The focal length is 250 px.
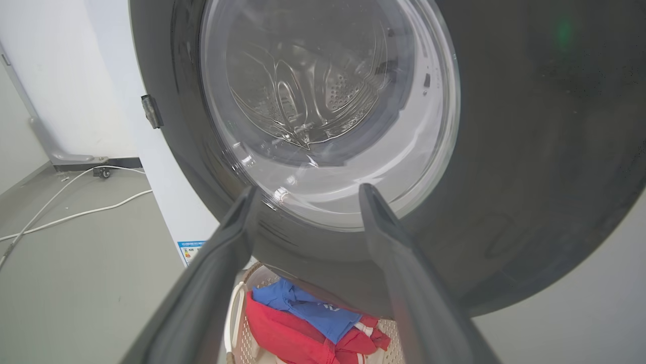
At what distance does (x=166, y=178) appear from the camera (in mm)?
447

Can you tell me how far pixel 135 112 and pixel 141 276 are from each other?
47.5cm

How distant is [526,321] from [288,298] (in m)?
0.566

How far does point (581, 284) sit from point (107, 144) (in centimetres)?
165.9

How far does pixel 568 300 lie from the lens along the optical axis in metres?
0.609

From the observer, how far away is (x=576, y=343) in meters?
0.523

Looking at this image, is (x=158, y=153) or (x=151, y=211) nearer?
(x=158, y=153)

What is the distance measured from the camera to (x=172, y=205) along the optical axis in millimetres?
484

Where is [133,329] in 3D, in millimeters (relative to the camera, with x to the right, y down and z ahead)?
(-411, 321, 525)

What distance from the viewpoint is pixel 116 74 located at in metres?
0.339

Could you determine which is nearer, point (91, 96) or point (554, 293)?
point (554, 293)

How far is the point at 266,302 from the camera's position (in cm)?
42.8

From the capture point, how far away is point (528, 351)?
513mm

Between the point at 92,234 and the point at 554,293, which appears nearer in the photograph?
the point at 554,293

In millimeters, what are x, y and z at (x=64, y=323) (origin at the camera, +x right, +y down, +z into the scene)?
(-582, 320, 526)

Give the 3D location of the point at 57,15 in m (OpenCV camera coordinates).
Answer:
(-0.837, -0.524, 0.703)

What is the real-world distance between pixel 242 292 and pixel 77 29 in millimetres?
989

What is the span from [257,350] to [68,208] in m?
0.896

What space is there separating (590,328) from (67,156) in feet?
5.818

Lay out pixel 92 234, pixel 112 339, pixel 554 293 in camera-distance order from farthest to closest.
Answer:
pixel 92 234 > pixel 554 293 > pixel 112 339

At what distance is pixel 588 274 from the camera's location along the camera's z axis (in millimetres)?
663

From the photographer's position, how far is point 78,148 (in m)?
0.959

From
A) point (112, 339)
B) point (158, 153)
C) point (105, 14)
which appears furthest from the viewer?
point (112, 339)
